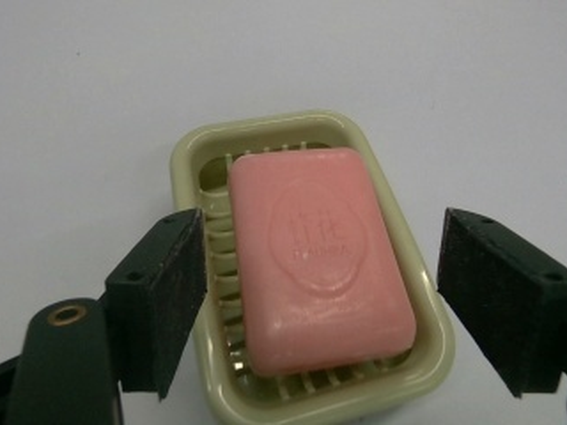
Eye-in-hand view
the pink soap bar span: 3 inches
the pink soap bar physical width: 2 inches
